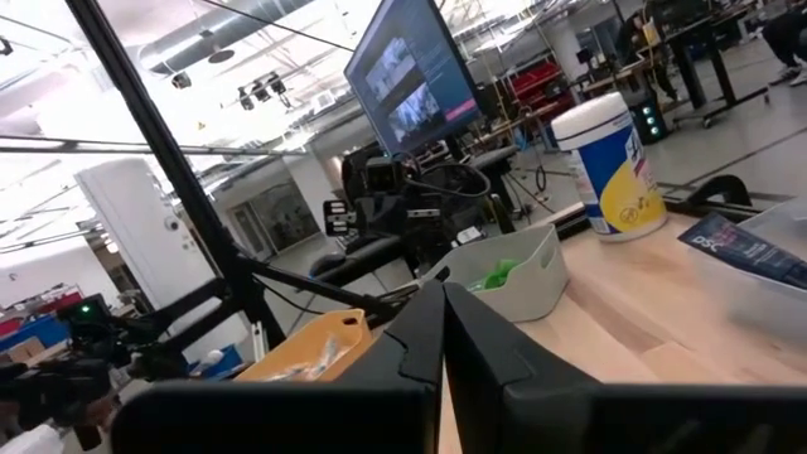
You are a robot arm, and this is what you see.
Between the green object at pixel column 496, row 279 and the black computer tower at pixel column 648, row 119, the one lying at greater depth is the black computer tower.
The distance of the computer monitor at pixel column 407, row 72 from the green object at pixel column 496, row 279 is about 84.3 centimetres.
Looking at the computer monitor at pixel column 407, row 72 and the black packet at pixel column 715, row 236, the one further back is the computer monitor.
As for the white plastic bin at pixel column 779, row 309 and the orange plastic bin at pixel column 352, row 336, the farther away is the orange plastic bin.
